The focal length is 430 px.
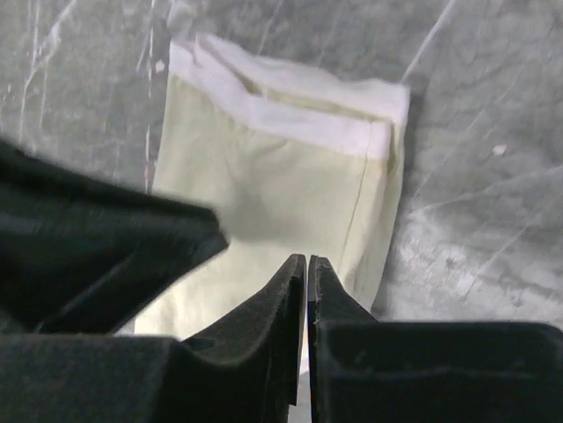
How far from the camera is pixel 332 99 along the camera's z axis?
0.19 m

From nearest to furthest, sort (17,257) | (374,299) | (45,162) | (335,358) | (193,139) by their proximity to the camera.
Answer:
(335,358)
(17,257)
(45,162)
(374,299)
(193,139)

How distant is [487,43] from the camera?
0.15m

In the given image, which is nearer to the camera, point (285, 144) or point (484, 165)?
point (484, 165)

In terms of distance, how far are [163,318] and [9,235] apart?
16.2cm

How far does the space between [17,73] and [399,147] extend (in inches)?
13.75

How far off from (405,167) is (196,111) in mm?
121

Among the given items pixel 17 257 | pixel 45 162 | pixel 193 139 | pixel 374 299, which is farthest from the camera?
pixel 193 139

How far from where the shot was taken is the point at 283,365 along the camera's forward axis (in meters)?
0.09

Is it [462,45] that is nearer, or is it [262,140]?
[462,45]

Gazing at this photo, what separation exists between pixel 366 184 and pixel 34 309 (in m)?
0.14

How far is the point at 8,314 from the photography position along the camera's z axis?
5.91 inches

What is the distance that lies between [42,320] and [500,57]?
192 millimetres

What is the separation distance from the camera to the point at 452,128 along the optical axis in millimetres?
165

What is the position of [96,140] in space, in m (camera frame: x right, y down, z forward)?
(-0.133, -0.052, 0.325)

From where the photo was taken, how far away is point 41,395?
0.03 m

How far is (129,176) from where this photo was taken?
1.011 ft

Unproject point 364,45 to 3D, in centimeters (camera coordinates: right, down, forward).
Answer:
(3.6, -7.2, 18.3)

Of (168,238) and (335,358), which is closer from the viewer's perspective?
(335,358)

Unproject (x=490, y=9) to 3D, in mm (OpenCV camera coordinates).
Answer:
(76, -74, 149)

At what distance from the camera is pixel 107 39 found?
0.966ft

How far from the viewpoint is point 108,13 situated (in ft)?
0.95

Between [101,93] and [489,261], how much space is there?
0.897 feet
